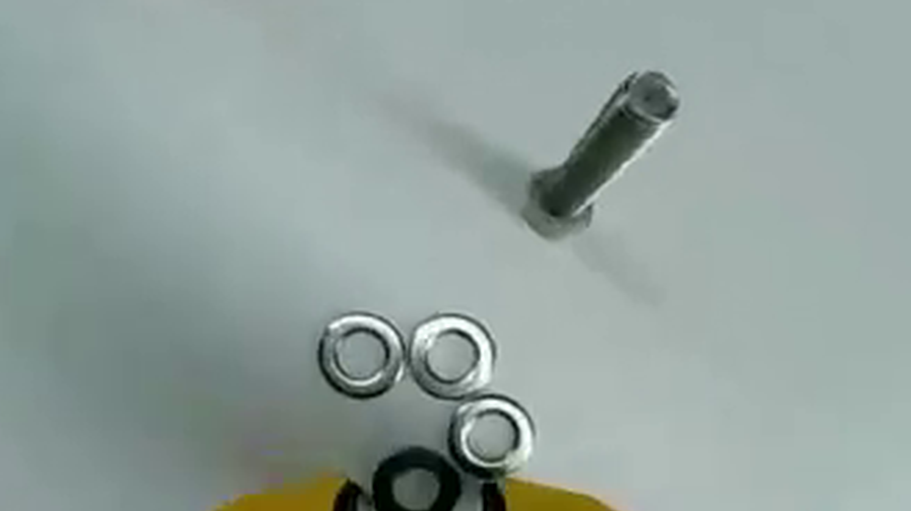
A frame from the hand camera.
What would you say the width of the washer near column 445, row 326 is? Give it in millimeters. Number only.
20
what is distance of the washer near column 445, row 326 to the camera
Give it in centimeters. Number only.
13.2
